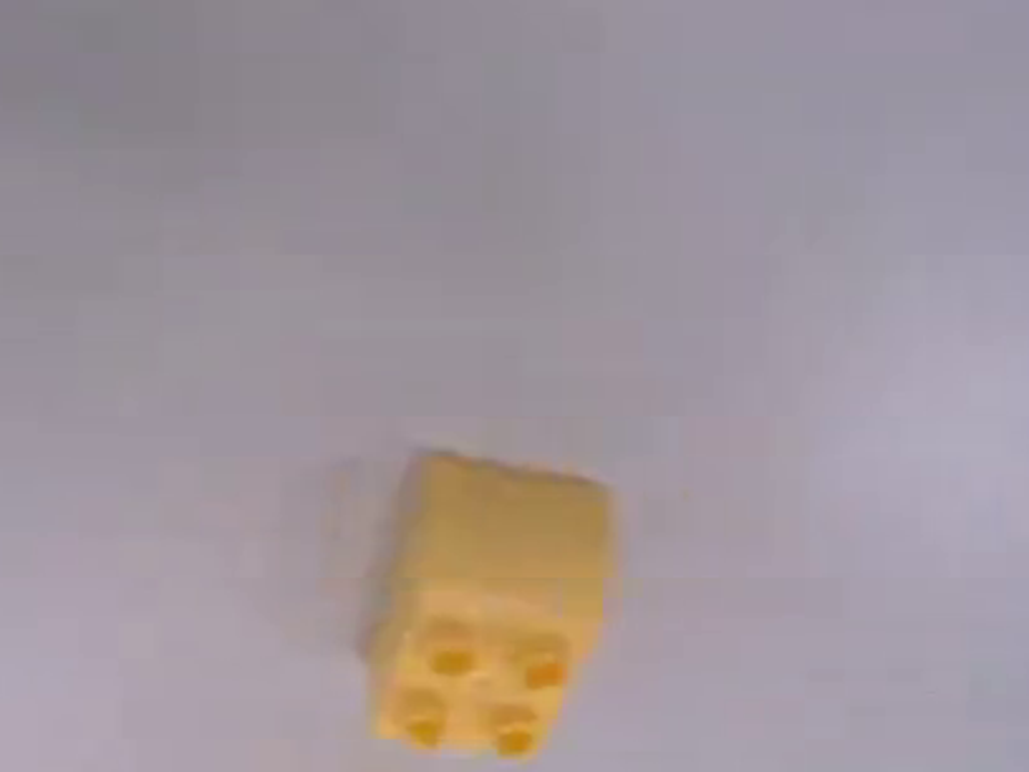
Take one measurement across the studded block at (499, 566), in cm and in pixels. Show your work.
True span: about 5.0 cm
Opposite edges: (459, 747), (521, 468)
Span in pixels = sqrt((521 - 459)^2 + (747 - 468)^2) = 286 px
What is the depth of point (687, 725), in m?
0.204
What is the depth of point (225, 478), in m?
0.162
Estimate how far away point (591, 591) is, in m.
0.161
